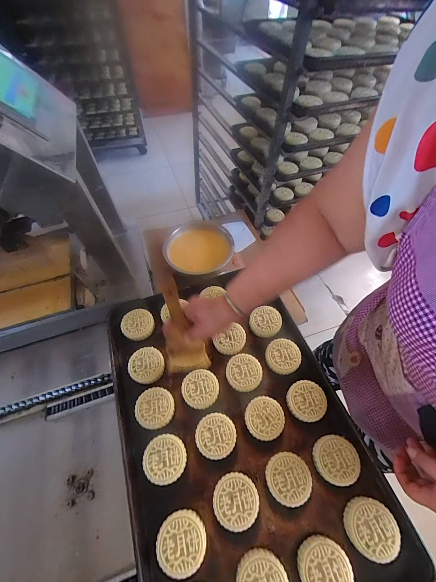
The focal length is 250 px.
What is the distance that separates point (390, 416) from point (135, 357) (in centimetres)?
56.6

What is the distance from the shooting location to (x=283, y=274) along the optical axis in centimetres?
39.2

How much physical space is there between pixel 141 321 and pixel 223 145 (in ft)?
2.949

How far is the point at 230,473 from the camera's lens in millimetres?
415

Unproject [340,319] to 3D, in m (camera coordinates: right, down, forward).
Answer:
(0.668, 0.156, 1.341)

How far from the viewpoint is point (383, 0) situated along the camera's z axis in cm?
52.2

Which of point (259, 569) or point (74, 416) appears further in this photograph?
point (74, 416)

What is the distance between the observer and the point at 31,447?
1.554 feet

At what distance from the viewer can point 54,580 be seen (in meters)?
0.378

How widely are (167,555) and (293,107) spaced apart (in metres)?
0.928

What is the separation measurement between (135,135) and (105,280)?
2115 millimetres

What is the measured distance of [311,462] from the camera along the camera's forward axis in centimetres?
43.3

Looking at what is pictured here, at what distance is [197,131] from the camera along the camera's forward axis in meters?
1.352

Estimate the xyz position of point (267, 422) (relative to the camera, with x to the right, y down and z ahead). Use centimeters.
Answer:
(9.1, 23.9, 44.7)

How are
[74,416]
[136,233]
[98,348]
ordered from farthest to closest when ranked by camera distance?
1. [136,233]
2. [98,348]
3. [74,416]

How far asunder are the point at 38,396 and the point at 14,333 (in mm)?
150

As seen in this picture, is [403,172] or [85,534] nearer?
[403,172]

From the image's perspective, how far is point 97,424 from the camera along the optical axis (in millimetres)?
486

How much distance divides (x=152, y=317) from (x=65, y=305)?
0.206m

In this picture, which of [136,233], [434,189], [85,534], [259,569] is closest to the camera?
[434,189]

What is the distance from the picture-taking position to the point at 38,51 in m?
1.493

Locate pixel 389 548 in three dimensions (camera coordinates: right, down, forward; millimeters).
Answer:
(247, 371, 354)
